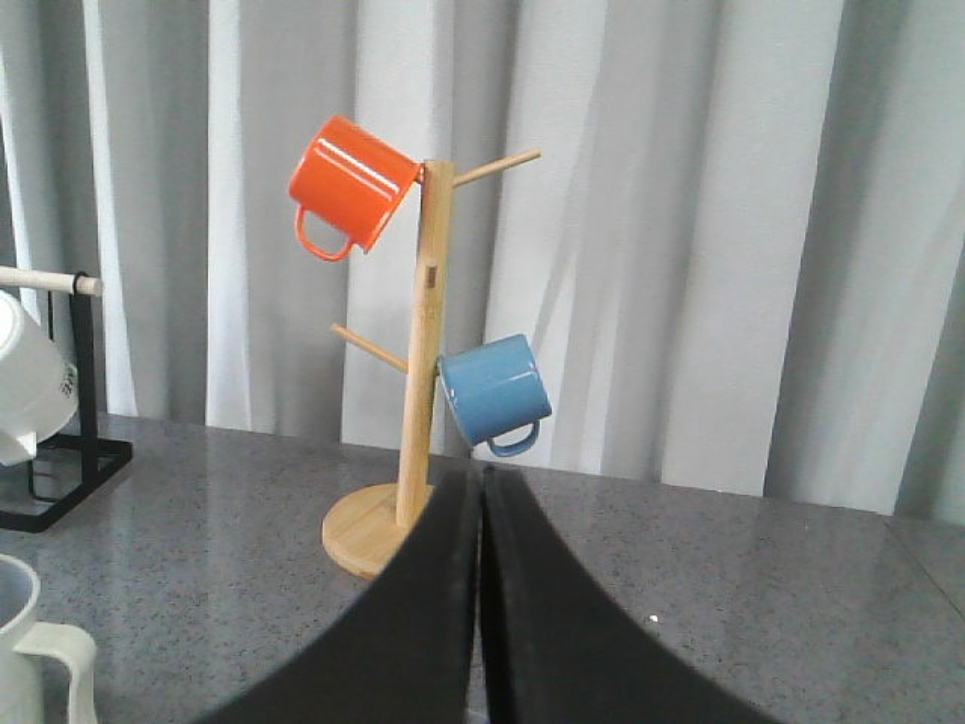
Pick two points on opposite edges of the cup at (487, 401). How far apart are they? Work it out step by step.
Real span ≈ 6.7 cm
Endpoints: (452, 414), (541, 384)
Span in the image = √((541 - 452)² + (414 - 384)²) = 94 px
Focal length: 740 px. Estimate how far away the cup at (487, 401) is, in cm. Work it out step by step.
Depth = focal length × real span / span in the image = 740 × 6.7 / 94 = 52.7 cm
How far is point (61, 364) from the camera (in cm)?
55.1
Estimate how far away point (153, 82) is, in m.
0.671
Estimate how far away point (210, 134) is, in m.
0.645
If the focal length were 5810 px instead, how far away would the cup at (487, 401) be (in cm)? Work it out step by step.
Depth = focal length × real span / span in the image = 5810 × 6.7 / 94 = 414.1 cm
